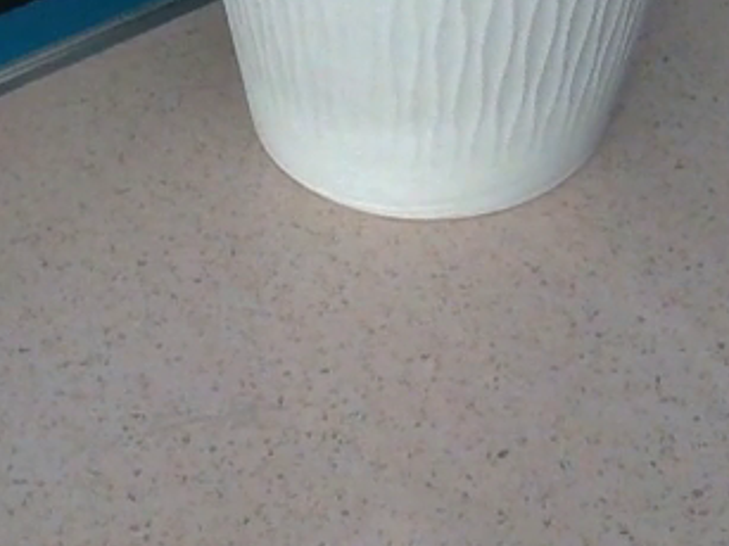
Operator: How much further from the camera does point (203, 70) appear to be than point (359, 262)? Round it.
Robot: Roughly 4 inches
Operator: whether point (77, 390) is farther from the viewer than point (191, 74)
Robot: Nope
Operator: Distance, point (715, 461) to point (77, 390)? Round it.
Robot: Roughly 12 inches
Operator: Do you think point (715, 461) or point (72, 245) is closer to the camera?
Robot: Point (715, 461)
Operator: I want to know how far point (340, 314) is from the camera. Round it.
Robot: Roughly 19 inches
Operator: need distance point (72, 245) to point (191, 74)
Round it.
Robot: Roughly 6 inches
